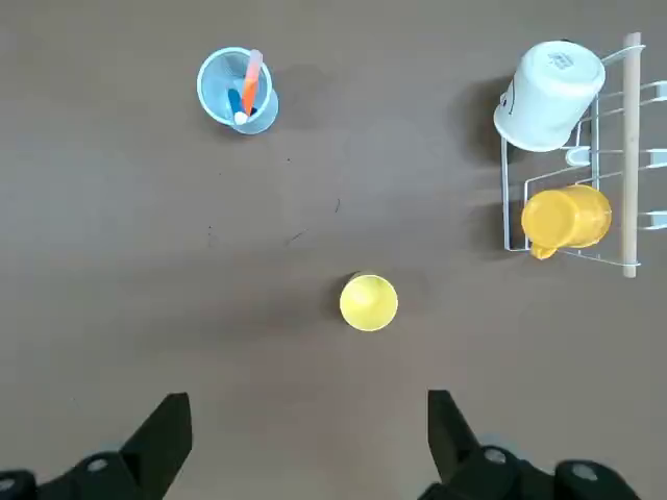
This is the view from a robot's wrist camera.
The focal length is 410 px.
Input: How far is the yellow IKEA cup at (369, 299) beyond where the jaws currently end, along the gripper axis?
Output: around 38.3 centimeters
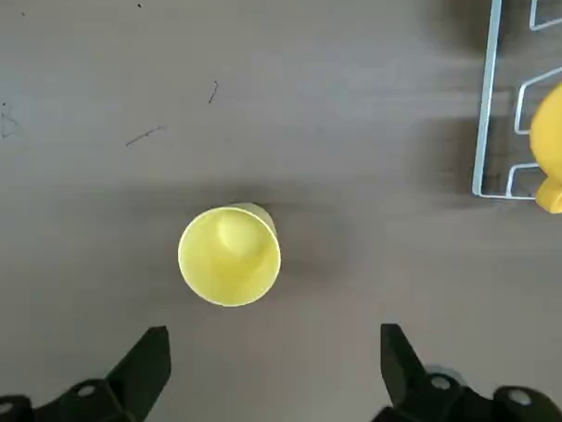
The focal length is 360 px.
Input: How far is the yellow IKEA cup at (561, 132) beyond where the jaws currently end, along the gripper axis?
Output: around 5.5 centimeters
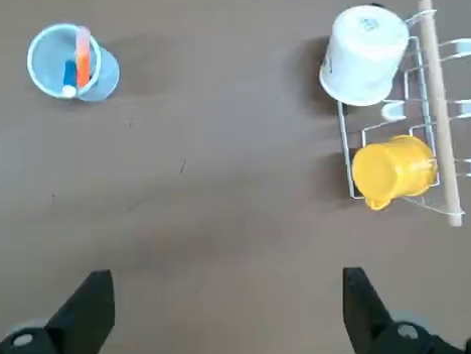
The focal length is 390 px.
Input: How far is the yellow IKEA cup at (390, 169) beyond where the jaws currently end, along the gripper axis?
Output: around 27.5 centimeters
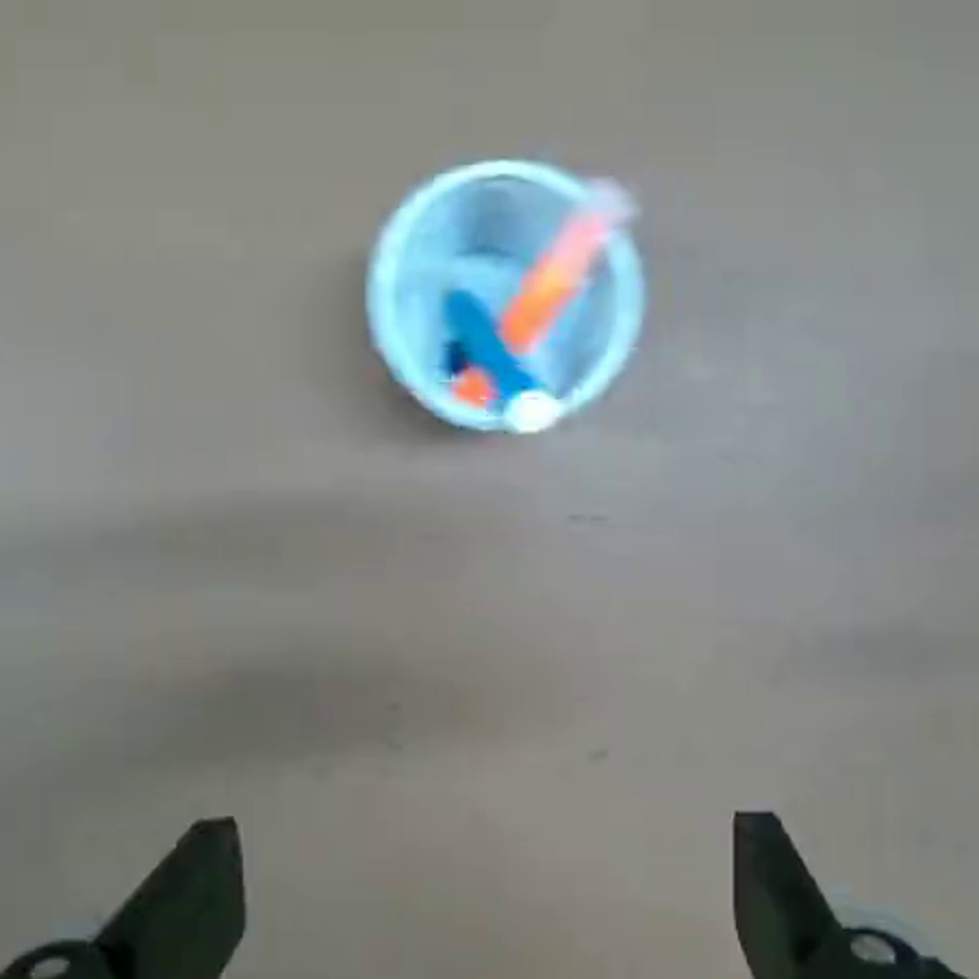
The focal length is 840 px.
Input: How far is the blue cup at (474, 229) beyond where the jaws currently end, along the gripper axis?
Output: around 18.1 centimeters
